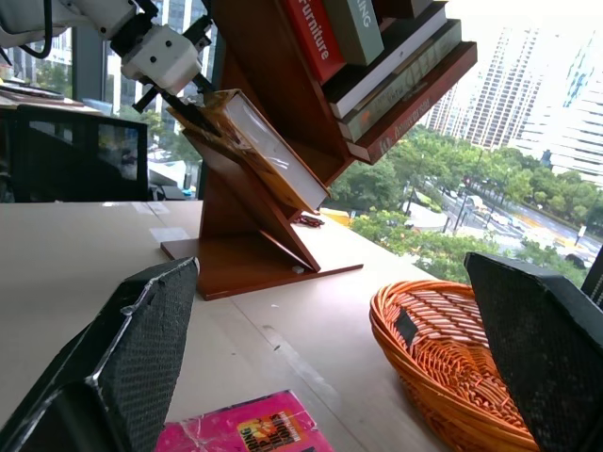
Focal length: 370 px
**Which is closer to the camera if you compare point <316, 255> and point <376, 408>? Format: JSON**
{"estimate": "point <376, 408>"}

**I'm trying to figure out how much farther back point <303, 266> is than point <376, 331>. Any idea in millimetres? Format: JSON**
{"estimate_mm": 229}

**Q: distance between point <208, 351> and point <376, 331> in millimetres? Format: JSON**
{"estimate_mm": 156}

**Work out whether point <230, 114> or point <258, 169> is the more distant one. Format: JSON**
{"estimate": "point <258, 169>"}

